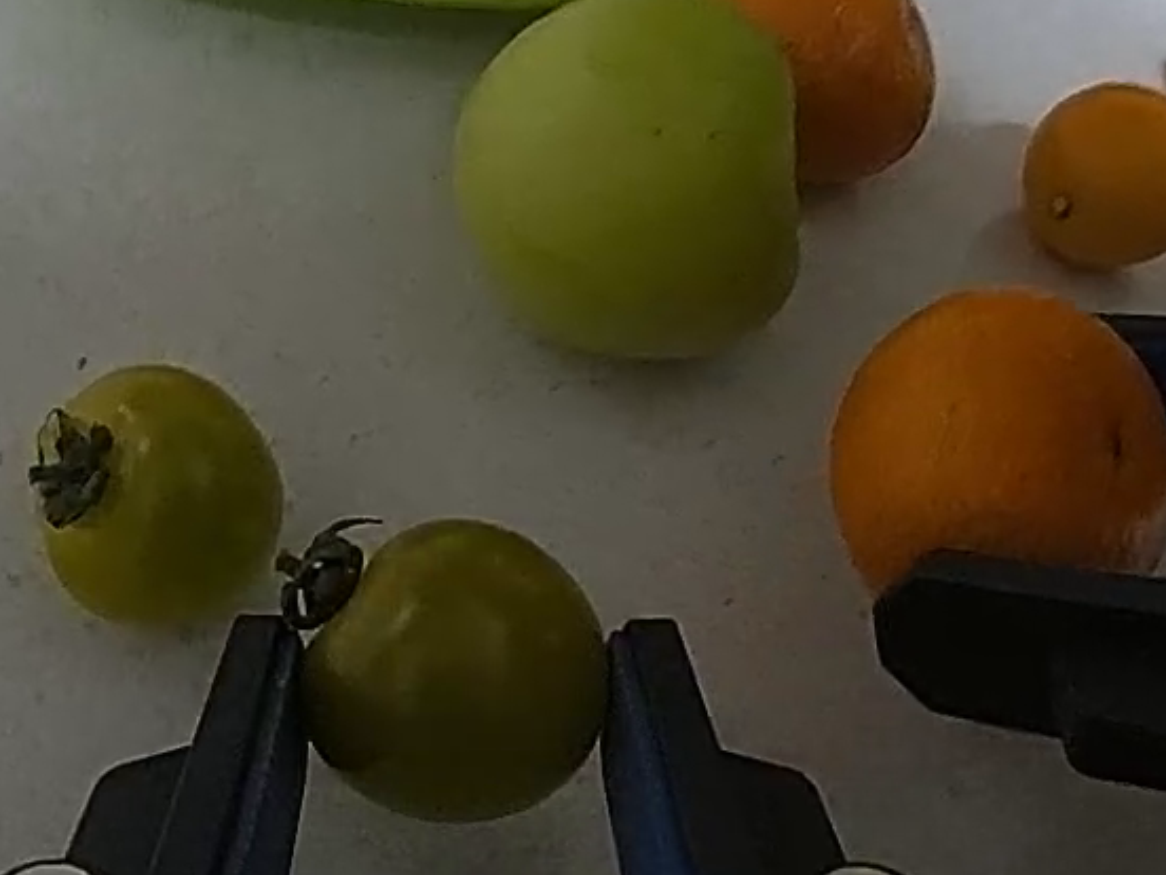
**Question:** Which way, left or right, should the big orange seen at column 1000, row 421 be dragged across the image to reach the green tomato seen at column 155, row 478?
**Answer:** left

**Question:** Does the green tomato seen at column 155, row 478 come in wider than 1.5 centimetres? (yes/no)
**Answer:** yes

